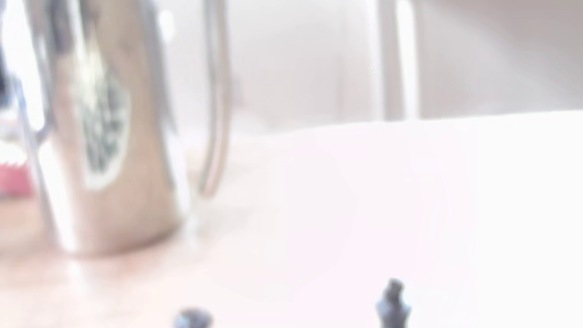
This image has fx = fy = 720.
Roughly how far is pixel 49,101 from pixel 2,224 in the actual scene?
~14.1 cm
Roughly how far is pixel 528,247 from pixel 184,189 in the actual scene?
~21.6 cm
Roughly how far is pixel 108,39 from pixel 460,266 in the actual scene?
~23.2 cm
what is the distance from camera to pixel 184,189 minus the distance to pixel 49,101
~6.5 cm
Measured from the camera, is pixel 528,247 farther than pixel 2,224? (yes/no)
no
please estimate depth for pixel 108,39
~38.0 cm
the camera and pixel 460,266 less than 20 cm apart? (yes/no)
no
